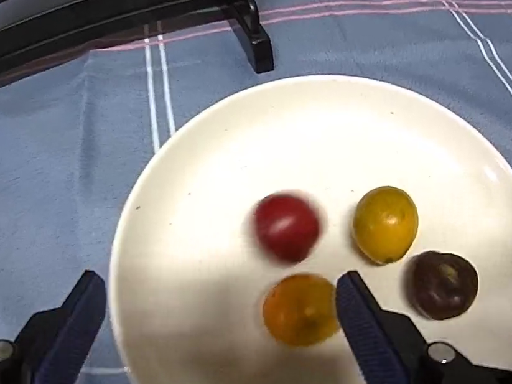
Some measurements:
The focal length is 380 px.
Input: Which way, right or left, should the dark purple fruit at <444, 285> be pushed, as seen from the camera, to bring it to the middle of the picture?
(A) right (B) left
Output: B
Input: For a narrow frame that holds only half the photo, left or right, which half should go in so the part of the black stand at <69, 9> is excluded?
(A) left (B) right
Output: B
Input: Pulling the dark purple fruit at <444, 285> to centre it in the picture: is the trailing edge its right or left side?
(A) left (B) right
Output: B
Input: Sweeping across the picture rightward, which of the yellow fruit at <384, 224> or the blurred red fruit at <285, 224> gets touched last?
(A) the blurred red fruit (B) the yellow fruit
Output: B
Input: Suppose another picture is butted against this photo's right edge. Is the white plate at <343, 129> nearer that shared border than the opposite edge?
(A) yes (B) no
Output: A
